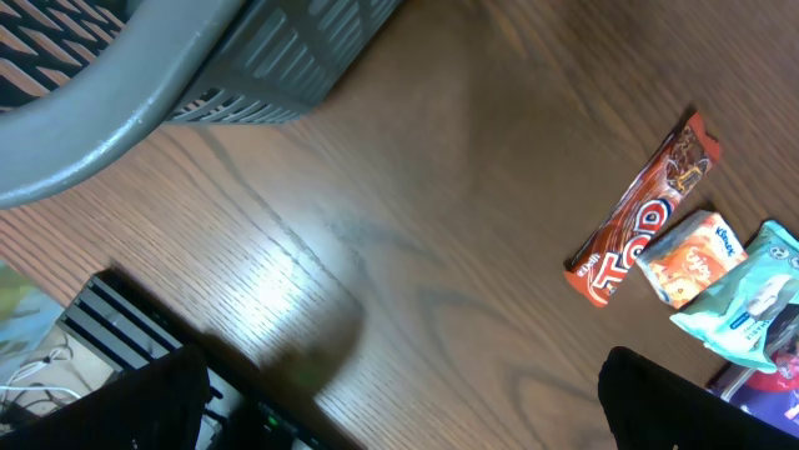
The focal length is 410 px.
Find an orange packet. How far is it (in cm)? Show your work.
Pixel: (699, 255)
Edges: (652, 285), (729, 228)
Span in the image = √((729 − 652)² + (285 − 228)²) = 96 px
True span ≈ 7.7 cm
Distance = focal length × true span ÷ span in the image = 410 × 7.7 ÷ 96 = 32.9 cm
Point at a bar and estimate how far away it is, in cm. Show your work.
Pixel: (643, 214)
Edges: (578, 292), (706, 131)
Span in the image = √((706 − 578)² + (292 − 131)²) = 206 px
True span ≈ 17.5 cm
Distance = focal length × true span ÷ span in the image = 410 × 17.5 ÷ 206 = 34.8 cm
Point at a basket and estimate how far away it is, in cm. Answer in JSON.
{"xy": [187, 63], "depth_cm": 11.4}
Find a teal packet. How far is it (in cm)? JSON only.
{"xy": [749, 294], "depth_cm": 33.4}
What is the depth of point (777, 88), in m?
0.350
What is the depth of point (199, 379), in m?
0.094
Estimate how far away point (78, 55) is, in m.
0.231
